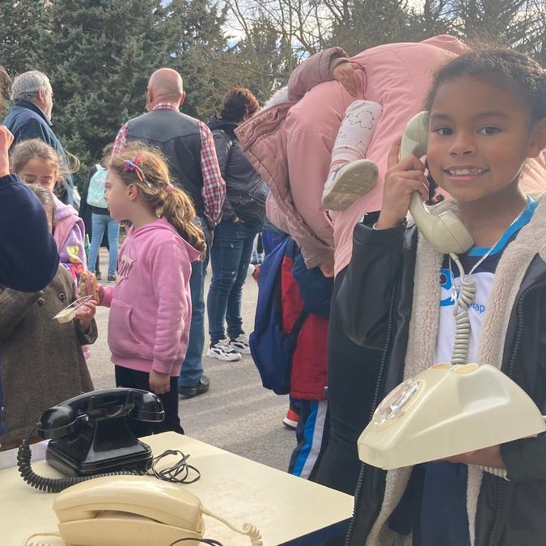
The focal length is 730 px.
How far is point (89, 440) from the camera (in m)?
1.845
